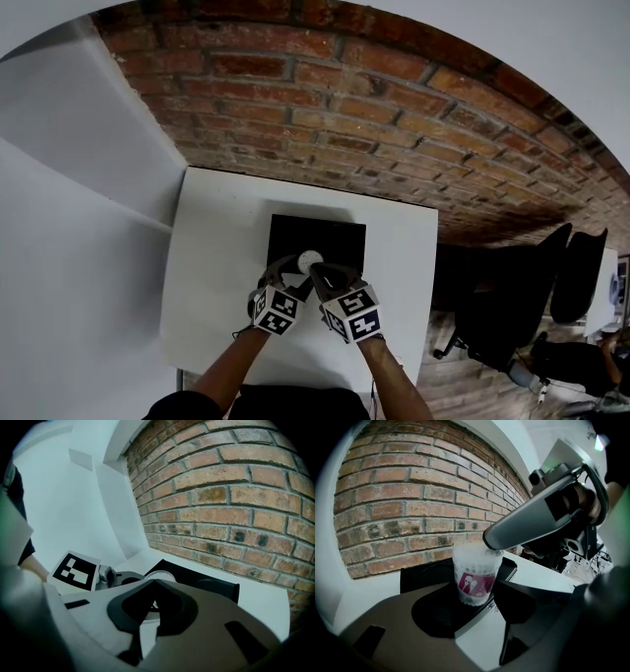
[request] In this picture, how far from the camera is pixel (525, 562)?
[reply] 34.8 cm
[request] In this picture, how far from the camera is the black mat near (424, 573)?
[reply] 12.5 cm
[request] In this picture, how far from the camera is pixel (456, 551)?
[reply] 7.0 cm
[request] In this picture, how far from the camera is pixel (470, 561)?
[reply] 6.2 cm
[request] In this picture, how far from the camera is pixel (518, 570)?
[reply] 28.6 cm
[request] In this picture, how far from the camera is pixel (475, 509)?
[reply] 33.8 cm
[request] What's the distance from my viewpoint to pixel (437, 490)?
[reply] 20.8 cm
